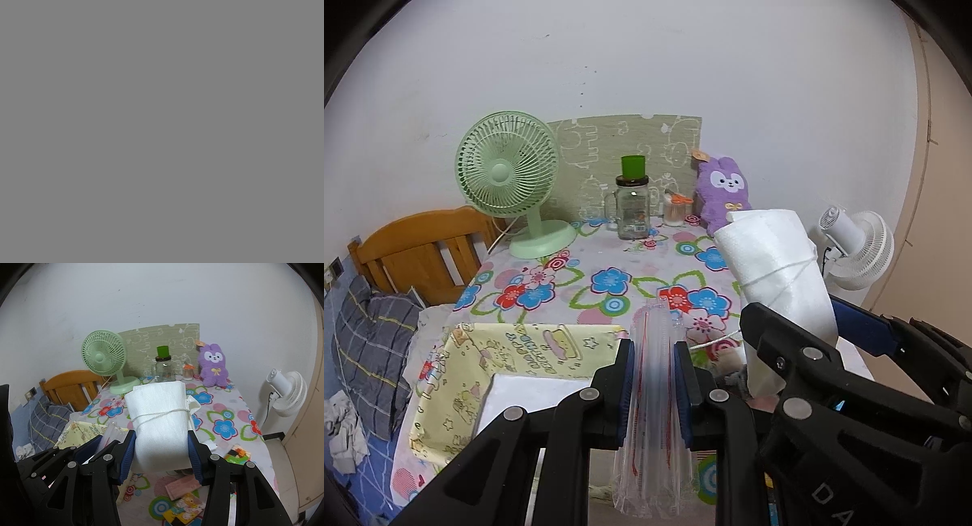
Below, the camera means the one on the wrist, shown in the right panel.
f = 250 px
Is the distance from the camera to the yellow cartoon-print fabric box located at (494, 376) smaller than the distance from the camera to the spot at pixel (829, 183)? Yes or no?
Yes
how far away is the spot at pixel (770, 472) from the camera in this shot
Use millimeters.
Roughly 40 millimeters.
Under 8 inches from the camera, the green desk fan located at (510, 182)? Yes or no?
No
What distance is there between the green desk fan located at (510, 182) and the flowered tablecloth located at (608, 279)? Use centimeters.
They're about 25.8 centimeters apart.
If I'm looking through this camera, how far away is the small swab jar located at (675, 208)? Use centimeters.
Roughly 59.5 centimeters.
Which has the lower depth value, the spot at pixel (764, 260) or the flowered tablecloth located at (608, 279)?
the spot at pixel (764, 260)
